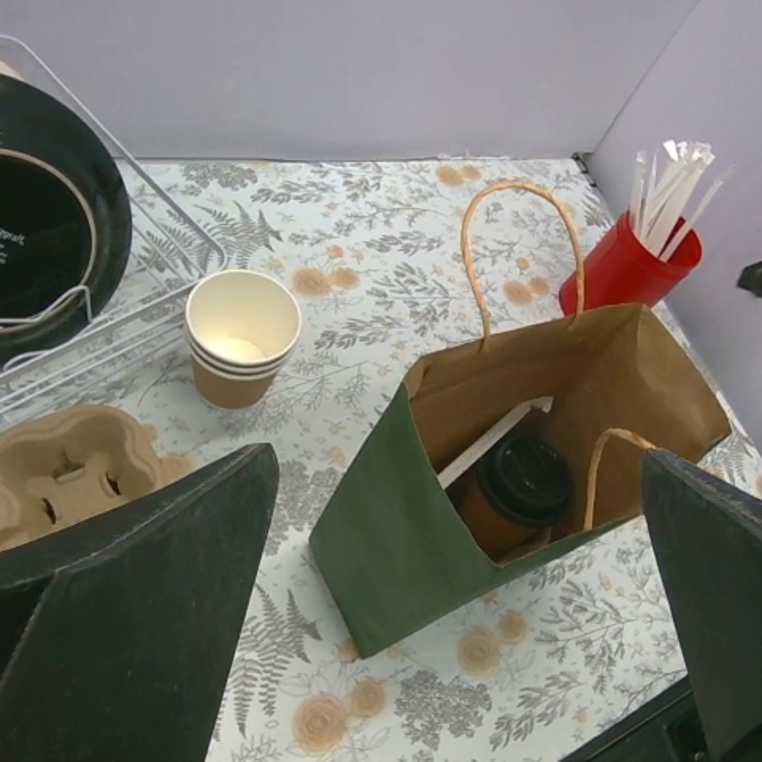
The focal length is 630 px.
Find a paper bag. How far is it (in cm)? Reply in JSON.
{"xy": [402, 562], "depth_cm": 37.9}
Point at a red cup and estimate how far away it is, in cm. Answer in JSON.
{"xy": [624, 273], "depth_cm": 71.5}
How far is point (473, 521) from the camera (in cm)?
53.4
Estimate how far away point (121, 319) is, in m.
0.47
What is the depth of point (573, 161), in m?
1.00
